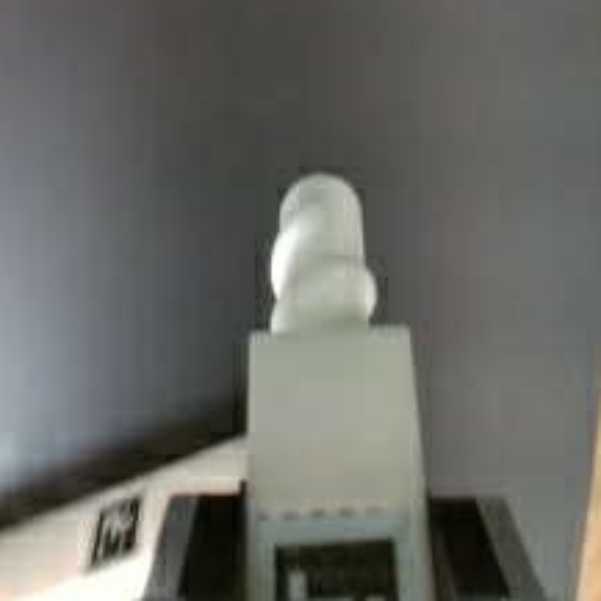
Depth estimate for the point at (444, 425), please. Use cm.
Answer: ~23.2 cm
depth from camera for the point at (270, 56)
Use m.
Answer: ~0.168 m
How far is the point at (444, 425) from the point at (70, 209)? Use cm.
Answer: ~18.6 cm
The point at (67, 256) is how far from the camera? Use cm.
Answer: ~17.9 cm
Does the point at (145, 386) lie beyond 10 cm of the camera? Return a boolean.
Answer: True
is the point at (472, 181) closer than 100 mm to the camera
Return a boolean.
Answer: False
